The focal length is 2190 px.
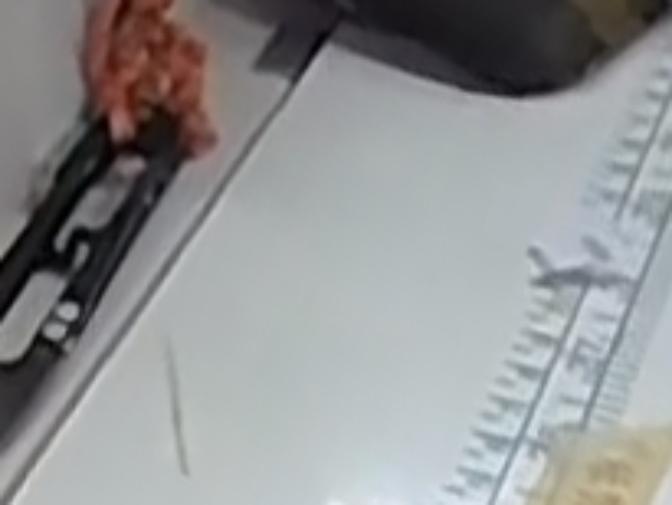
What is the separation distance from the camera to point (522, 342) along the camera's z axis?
1.278 ft

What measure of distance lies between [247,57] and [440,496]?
14.1 cm

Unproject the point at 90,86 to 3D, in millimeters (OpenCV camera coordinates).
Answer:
(-48, -32, 429)

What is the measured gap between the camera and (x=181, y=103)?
42.9 centimetres

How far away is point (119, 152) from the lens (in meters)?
0.422

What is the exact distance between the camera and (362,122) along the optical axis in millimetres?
453

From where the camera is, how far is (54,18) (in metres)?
0.410

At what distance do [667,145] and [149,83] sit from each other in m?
0.105

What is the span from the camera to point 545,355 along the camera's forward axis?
385 millimetres

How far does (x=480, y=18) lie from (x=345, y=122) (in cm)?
3.9

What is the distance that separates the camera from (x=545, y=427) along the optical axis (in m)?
0.368

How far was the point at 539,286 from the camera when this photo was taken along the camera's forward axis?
1.324 feet

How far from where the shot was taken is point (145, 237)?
40.8cm

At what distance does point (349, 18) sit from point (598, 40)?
0.177 ft

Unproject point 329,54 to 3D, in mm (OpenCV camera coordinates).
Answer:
(-1, -43, 470)

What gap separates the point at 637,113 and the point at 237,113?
0.083 metres

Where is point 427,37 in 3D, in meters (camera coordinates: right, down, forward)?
(0.020, -0.046, 0.464)
